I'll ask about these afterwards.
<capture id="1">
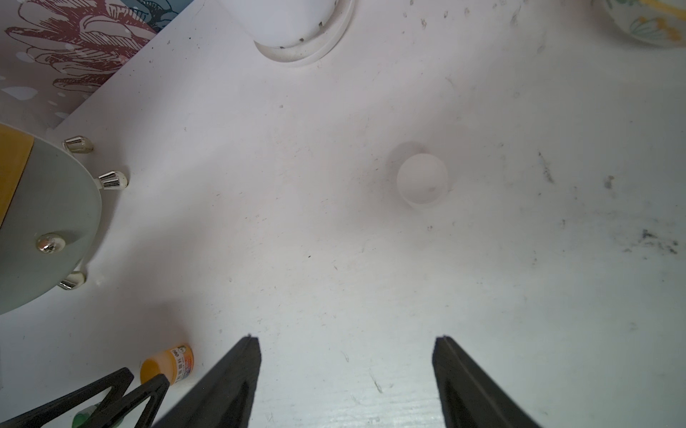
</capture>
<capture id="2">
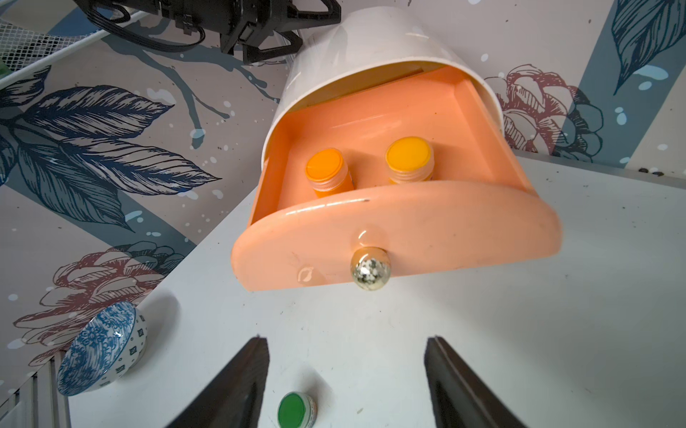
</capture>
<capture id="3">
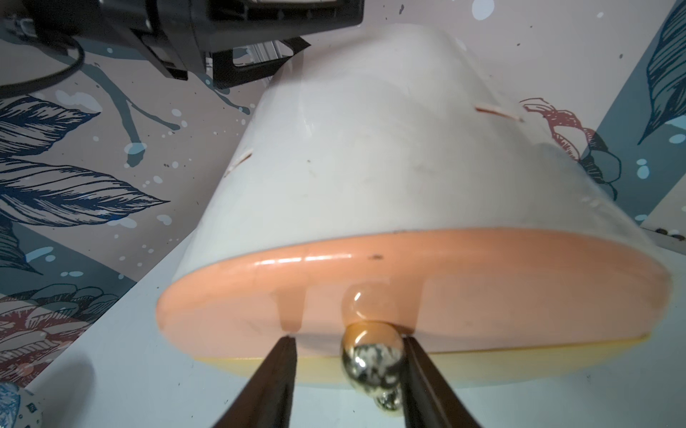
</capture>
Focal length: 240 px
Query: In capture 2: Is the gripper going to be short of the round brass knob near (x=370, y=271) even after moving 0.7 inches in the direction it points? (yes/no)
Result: Yes
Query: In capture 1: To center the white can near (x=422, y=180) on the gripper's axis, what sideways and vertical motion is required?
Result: Right: 2.0 inches / up: 1.3 inches
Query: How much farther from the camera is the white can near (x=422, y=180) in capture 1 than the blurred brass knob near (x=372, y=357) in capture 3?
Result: 3.3 inches
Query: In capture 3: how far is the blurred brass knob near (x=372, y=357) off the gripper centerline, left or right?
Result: Right: 0.3 inches
